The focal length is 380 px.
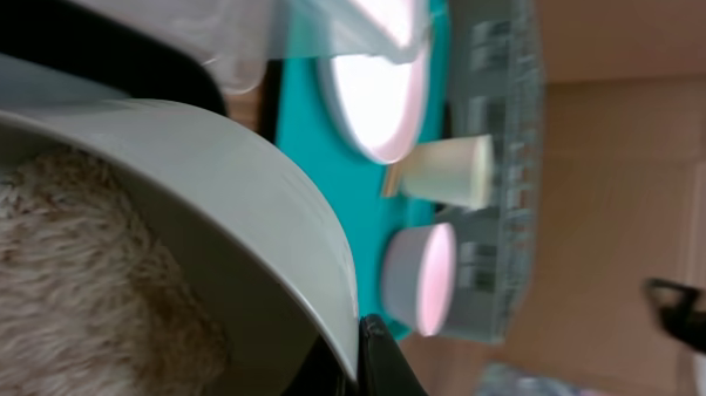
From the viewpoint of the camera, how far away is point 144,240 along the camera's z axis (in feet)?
0.36

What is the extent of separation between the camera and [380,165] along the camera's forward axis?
370 millimetres

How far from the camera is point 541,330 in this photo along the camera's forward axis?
3.276 ft

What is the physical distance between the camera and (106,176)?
0.332ft

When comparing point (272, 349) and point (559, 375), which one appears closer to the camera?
point (272, 349)

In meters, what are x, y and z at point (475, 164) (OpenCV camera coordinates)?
(0.117, -0.032, 0.364)

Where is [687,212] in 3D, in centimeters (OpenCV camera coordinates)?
(76.4, 3.3, 85.5)

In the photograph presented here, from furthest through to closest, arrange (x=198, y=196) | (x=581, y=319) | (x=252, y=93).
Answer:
(x=581, y=319)
(x=252, y=93)
(x=198, y=196)

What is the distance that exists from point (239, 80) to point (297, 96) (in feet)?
0.17

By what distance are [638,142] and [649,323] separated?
0.43 meters

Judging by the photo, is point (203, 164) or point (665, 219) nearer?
point (203, 164)

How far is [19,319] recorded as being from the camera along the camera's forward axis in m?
0.10

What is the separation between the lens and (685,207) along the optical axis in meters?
0.86

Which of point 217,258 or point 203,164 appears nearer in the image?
point 203,164

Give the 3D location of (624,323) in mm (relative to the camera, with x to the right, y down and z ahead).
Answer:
(659, 306, 913)

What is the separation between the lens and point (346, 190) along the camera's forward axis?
319 mm

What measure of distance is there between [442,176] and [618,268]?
2.614ft

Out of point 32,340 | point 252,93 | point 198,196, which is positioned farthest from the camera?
point 252,93

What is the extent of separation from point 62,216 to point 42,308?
0.082ft

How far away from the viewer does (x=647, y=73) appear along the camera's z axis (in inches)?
33.48

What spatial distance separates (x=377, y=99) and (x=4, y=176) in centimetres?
29.3

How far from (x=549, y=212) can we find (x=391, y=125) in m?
0.78

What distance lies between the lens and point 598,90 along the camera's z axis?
3.048ft
